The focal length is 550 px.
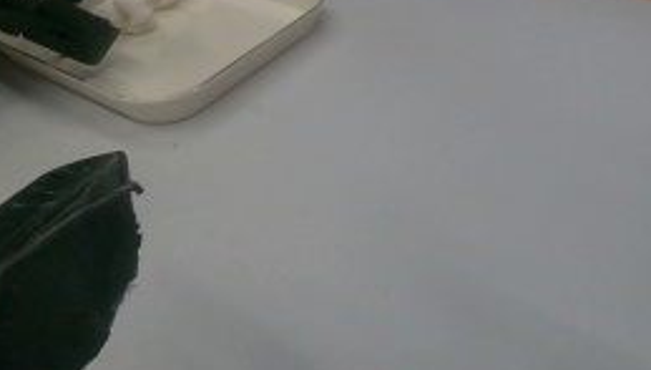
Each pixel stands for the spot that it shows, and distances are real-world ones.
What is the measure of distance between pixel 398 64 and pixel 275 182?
0.366 feet

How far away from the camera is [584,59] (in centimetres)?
29.8

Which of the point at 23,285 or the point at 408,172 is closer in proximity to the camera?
the point at 23,285

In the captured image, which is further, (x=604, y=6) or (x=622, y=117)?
(x=604, y=6)

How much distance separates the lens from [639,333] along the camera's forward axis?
178mm

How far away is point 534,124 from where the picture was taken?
25.7 centimetres

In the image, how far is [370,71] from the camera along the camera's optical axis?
29.3cm

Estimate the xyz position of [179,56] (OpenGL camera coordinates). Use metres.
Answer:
(-0.081, 0.072, -0.304)

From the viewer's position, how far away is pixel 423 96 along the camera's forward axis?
275 millimetres

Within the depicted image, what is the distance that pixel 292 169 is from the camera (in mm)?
237

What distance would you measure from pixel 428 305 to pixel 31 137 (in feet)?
0.642

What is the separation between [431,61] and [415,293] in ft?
0.504

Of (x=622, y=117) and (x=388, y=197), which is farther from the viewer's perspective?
(x=622, y=117)

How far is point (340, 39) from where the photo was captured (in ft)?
1.047

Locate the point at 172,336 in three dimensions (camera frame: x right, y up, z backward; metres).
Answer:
(-0.049, -0.048, -0.182)

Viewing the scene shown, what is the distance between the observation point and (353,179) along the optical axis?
232 millimetres

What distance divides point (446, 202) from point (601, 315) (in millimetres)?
69
